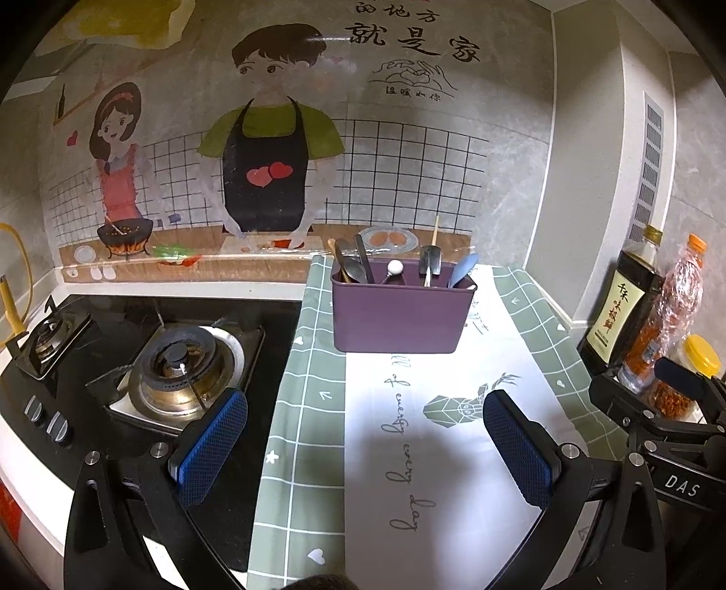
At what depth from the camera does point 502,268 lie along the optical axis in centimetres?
53.7

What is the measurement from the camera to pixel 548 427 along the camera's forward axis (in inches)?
10.81

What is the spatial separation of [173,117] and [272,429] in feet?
1.85

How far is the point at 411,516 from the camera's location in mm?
199

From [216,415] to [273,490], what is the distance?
0.18 m

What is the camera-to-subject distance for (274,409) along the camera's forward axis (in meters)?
0.29

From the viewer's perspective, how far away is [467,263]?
1.229ft

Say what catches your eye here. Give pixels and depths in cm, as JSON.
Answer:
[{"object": "white-knobbed stick", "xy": [394, 269], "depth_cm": 38.1}, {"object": "illustrated wall mural", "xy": [268, 150], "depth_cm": 41.1}, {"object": "wooden handle", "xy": [435, 232], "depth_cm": 49.1}, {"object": "purple rectangular plastic utensil caddy", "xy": [399, 313], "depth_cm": 35.2}, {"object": "blue plastic scoop", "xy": [462, 271], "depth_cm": 37.7}]

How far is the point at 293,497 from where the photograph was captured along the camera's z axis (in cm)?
20.6

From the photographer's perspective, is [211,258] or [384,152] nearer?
[384,152]

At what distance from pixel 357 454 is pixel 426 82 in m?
0.55

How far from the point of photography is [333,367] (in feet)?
1.18

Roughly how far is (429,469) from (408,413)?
7.6 centimetres

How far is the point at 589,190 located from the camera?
0.32 metres

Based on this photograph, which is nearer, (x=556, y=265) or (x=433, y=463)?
(x=433, y=463)

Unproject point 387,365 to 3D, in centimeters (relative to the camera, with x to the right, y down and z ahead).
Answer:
(3.1, 7.9, 37.0)

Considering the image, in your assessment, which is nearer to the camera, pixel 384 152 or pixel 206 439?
pixel 206 439

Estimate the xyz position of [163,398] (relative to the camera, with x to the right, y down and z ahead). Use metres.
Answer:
(-0.242, 0.111, 0.259)
